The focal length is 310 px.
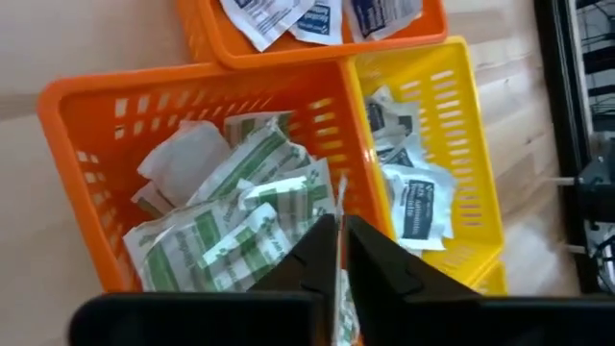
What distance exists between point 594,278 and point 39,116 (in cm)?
65.6

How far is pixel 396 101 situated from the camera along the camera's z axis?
0.237 metres

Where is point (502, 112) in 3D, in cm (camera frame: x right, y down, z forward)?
(22.0, -7.2, 35.5)

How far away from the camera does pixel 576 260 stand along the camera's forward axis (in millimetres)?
477

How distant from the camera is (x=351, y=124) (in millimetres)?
146

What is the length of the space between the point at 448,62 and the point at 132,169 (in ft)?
0.666

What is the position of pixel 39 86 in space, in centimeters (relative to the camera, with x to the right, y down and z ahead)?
(-10.7, -3.5, 12.1)

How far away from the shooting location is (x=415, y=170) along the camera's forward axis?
0.637 feet

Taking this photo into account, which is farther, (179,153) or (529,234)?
(529,234)

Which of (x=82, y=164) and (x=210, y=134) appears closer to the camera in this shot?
(x=82, y=164)

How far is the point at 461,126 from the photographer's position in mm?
219

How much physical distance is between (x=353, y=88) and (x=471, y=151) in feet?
0.405

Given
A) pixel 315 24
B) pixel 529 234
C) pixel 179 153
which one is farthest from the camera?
pixel 529 234

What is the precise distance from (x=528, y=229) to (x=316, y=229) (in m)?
0.409

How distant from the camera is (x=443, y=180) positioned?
0.668 ft

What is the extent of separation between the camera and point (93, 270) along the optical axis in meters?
0.130

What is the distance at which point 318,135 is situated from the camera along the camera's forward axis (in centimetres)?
16.0
